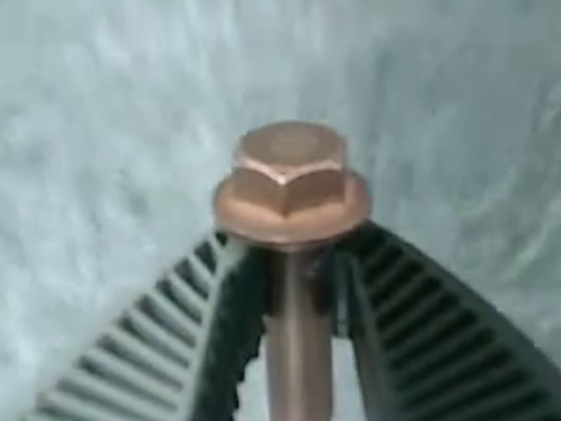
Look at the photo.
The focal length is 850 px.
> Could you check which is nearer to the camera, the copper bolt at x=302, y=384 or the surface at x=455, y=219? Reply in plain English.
The nearer one is the copper bolt at x=302, y=384.
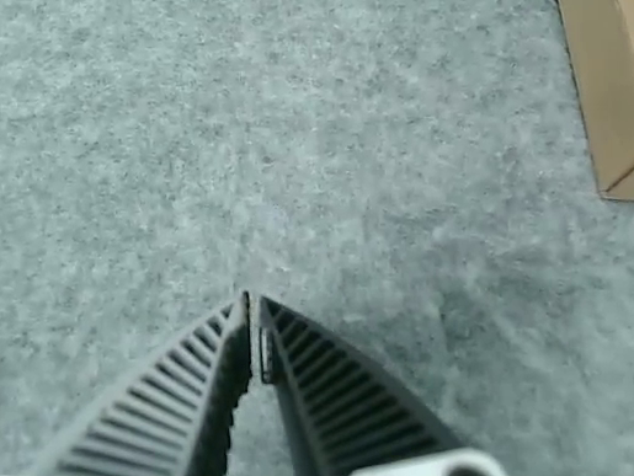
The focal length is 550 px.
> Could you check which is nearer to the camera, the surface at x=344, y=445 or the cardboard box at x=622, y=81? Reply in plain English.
The nearer one is the surface at x=344, y=445.
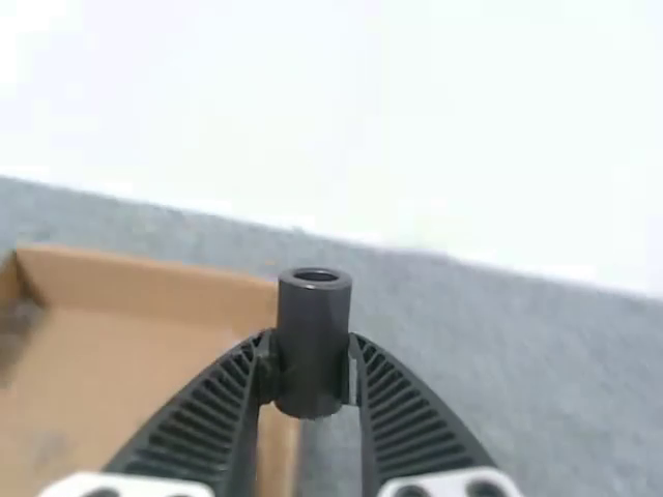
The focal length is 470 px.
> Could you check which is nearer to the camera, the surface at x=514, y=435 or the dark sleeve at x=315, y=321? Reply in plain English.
The nearer one is the dark sleeve at x=315, y=321.
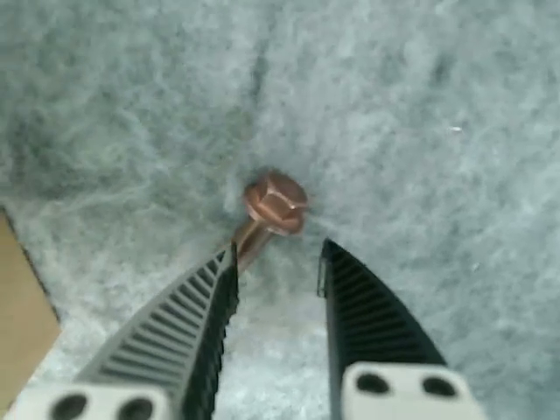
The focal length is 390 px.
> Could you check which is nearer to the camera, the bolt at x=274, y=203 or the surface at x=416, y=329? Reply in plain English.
The nearer one is the surface at x=416, y=329.
